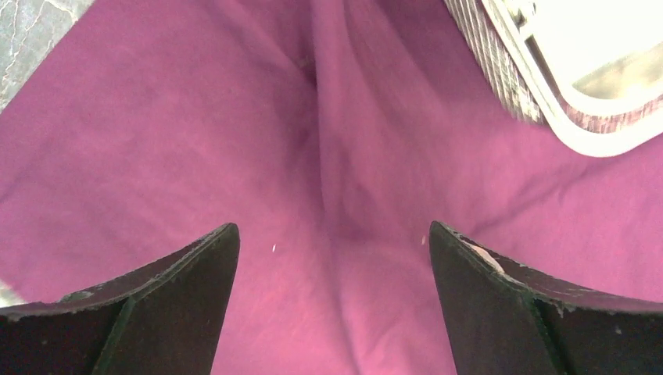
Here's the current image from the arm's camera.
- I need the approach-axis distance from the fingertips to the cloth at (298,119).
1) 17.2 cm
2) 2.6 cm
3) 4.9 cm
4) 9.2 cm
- 4) 9.2 cm
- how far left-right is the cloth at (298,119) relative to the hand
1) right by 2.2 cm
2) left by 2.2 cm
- 2) left by 2.2 cm
